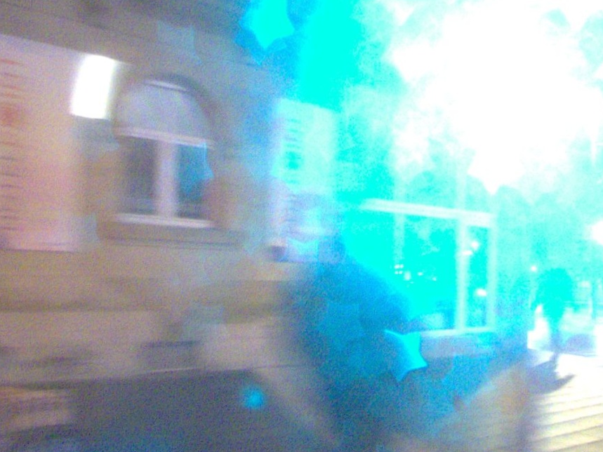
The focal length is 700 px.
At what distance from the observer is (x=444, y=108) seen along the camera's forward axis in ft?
12.4

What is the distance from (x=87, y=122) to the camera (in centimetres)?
814

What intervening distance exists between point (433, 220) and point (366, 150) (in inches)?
259

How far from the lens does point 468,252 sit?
12.7 m

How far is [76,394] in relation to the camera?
7.39 m

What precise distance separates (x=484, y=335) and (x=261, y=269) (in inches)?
211

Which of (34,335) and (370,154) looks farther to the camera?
(370,154)

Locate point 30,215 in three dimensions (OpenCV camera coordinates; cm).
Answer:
(-296, -11, 770)

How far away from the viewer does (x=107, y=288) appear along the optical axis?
26.8 ft

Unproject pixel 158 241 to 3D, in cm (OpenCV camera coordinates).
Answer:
(-175, 19, 858)

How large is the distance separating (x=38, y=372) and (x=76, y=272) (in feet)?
3.75

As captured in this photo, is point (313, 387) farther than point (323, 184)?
No

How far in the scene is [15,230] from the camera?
759 cm

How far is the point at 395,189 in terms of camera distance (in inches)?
452

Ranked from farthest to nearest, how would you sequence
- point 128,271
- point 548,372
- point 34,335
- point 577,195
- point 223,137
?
point 577,195 → point 548,372 → point 223,137 → point 128,271 → point 34,335

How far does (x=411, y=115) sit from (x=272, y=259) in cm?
606

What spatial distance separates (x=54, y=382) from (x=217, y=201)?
10.1 feet

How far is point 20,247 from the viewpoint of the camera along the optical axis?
24.9 ft

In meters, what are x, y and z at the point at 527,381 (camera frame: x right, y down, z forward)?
(3.07, 2.02, 9.26)

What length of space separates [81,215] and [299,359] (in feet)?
11.9

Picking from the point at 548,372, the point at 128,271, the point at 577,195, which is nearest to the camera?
the point at 128,271

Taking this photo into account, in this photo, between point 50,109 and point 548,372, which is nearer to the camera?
point 50,109

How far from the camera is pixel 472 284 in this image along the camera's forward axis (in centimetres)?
1267
